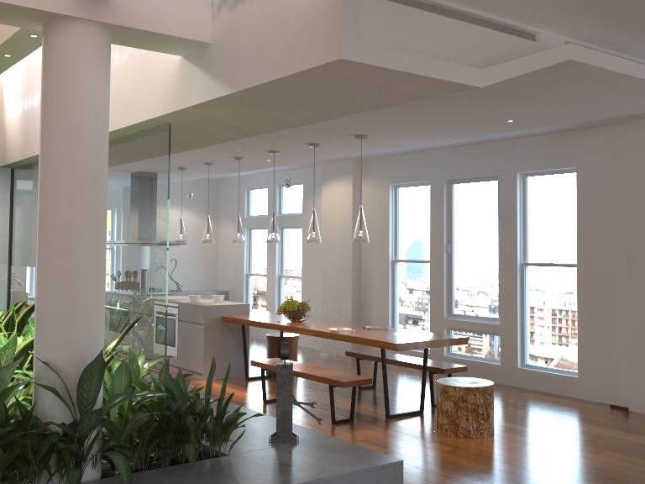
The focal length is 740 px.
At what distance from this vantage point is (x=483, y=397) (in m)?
5.95

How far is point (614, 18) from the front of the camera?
3917 millimetres

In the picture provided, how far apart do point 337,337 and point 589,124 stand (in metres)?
3.21

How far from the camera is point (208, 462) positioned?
12.7ft

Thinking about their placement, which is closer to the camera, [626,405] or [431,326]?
[626,405]

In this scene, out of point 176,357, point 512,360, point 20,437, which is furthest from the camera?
point 176,357

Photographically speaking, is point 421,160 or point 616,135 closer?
point 616,135

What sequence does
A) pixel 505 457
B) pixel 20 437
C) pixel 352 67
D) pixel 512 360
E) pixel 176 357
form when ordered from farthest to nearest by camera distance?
pixel 176 357, pixel 512 360, pixel 505 457, pixel 20 437, pixel 352 67

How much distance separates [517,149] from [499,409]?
2877 millimetres

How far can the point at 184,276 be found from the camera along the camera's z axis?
1299 cm

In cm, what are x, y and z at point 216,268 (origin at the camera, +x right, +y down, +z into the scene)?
(-191, 47, 1338)

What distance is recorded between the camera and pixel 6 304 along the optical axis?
24.6ft

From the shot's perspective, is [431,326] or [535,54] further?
[431,326]

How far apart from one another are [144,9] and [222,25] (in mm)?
409

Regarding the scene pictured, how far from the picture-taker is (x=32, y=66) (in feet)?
21.5

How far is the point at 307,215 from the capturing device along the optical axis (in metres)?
11.3

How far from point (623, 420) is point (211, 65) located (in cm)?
487

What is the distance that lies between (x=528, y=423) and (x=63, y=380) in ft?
14.0

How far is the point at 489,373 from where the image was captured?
847 cm

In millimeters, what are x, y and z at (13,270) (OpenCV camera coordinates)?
(-3085, 279, 7418)

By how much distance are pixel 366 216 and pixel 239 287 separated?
349 centimetres

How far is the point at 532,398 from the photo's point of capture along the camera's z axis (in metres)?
7.53

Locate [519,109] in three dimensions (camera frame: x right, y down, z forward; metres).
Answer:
(1.47, -0.99, 5.53)
